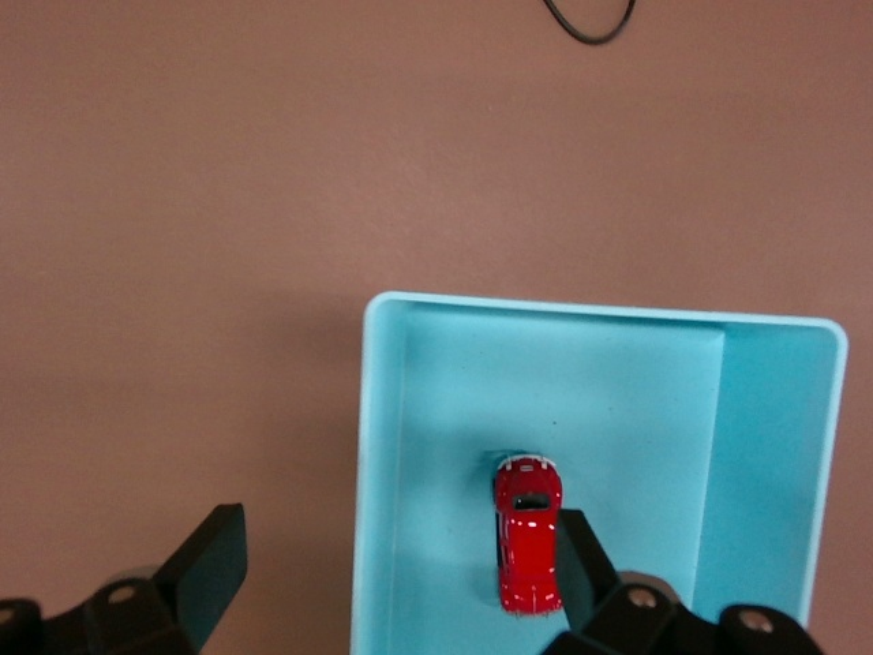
How far forward of the tool tip is the toy at pixel <529, 550>, along the tool axis, in m? Tell me briefly.
Still 0.163 m.
Tell me if the tool tip is pointed at the toy at pixel <529, 550> with no more than 0.05 m of miss.
No
